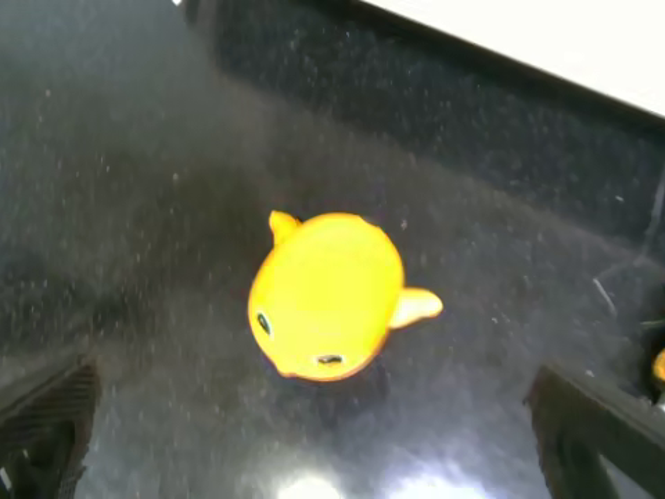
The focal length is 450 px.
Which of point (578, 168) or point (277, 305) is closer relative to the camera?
point (277, 305)

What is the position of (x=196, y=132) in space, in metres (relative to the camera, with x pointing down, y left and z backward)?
(-0.089, 0.104, -0.332)

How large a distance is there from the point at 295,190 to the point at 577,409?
0.834 feet

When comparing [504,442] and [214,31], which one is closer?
[504,442]

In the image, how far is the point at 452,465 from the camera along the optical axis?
27.5 centimetres

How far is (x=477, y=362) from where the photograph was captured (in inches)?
11.49

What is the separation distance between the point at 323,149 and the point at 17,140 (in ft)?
0.80

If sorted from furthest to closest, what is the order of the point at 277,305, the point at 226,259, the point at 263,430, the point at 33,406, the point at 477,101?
the point at 477,101
the point at 226,259
the point at 263,430
the point at 277,305
the point at 33,406

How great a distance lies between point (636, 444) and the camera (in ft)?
0.24

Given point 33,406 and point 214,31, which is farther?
point 214,31

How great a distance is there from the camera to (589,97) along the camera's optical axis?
33.5 centimetres

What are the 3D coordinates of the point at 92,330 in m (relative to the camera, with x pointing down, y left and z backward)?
(0.056, 0.165, -0.293)

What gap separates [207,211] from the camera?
316 millimetres

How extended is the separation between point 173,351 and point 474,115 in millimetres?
267

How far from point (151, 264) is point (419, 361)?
0.19 metres

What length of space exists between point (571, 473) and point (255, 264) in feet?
0.79

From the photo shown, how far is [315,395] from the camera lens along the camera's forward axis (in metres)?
0.28

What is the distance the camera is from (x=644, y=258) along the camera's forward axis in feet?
1.01

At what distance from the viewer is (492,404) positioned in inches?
11.22

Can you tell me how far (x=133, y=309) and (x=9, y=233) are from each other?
0.389 feet

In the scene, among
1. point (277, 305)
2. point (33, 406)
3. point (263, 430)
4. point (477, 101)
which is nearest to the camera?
point (33, 406)

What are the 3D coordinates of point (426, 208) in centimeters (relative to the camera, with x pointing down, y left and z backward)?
(-2.8, -6.3, -31.7)

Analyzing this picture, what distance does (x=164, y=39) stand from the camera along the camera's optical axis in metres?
0.35
